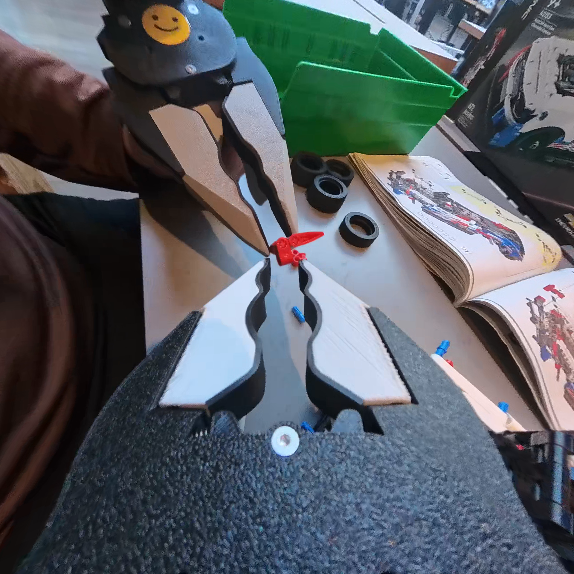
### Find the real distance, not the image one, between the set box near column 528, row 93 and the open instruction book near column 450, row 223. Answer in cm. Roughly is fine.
41 centimetres

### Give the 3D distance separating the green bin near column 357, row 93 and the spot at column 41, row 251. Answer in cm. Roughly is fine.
35 centimetres

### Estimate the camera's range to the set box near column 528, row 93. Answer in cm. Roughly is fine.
45 centimetres

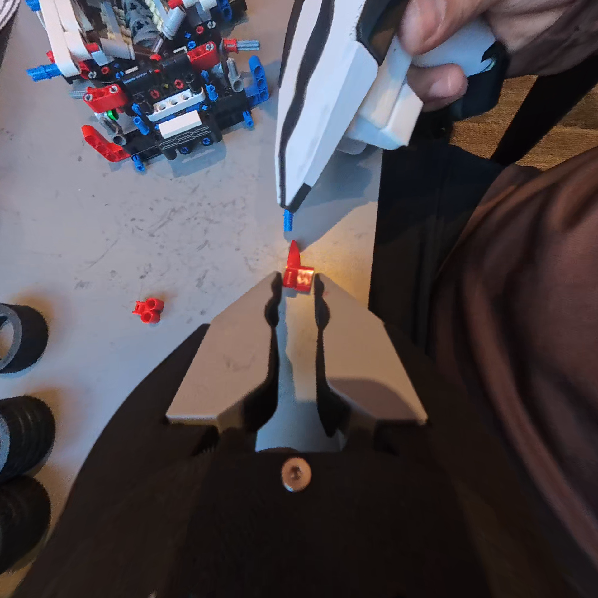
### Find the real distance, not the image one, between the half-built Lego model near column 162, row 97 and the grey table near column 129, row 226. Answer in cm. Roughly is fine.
8 centimetres

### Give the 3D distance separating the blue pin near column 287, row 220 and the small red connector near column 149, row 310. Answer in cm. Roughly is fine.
10 centimetres

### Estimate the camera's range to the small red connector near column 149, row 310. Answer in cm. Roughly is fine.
15 centimetres

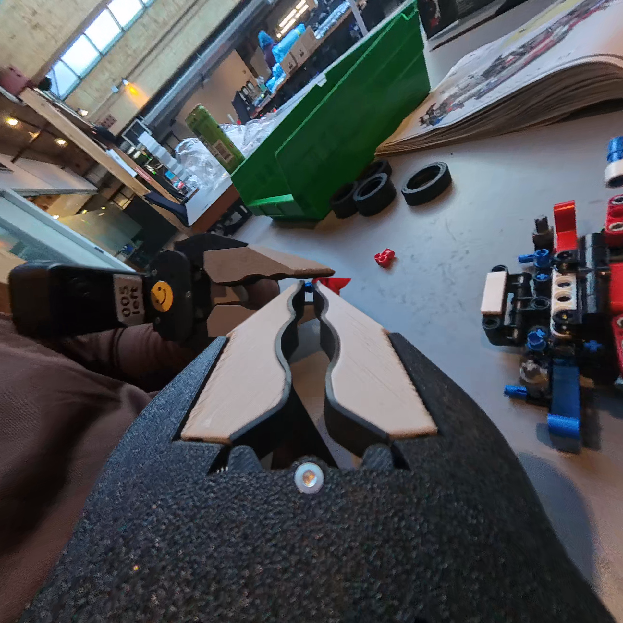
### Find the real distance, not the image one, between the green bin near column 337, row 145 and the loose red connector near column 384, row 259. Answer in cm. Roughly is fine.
20 centimetres

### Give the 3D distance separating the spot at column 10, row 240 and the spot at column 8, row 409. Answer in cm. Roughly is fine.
486 centimetres

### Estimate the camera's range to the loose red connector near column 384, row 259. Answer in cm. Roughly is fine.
23 centimetres

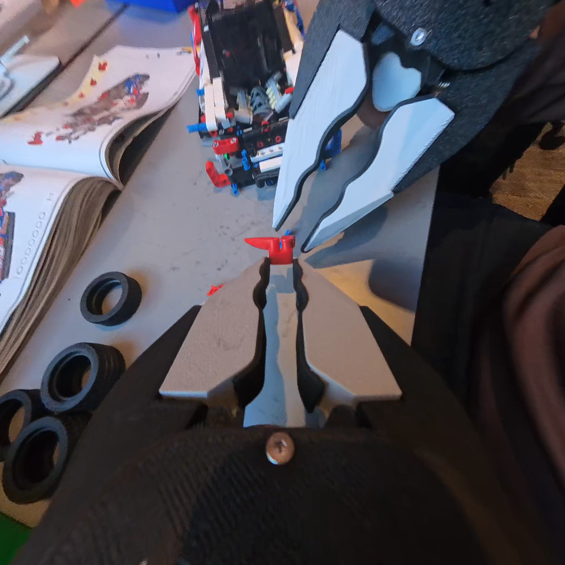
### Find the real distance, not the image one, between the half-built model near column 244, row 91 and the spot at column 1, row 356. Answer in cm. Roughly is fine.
30 centimetres

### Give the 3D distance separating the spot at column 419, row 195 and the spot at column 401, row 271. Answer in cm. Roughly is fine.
7 centimetres

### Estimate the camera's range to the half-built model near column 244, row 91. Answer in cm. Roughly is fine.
22 centimetres

